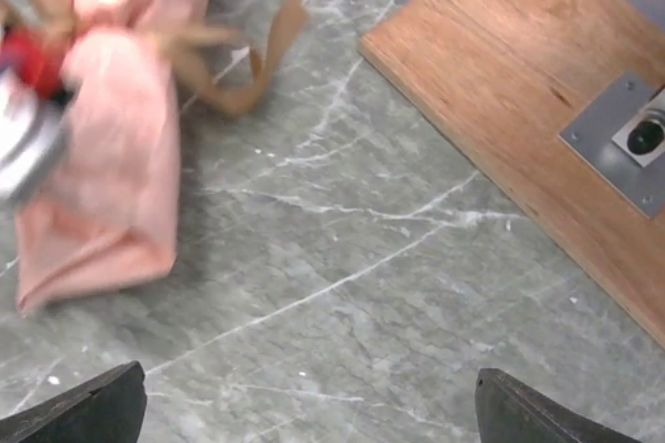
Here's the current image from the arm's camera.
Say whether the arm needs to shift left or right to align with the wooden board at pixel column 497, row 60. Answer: right
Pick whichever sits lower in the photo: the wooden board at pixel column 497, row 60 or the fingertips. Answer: the fingertips
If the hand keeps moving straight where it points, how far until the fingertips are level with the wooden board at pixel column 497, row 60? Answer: 15.2 in
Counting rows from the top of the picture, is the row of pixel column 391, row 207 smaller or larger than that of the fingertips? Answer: smaller
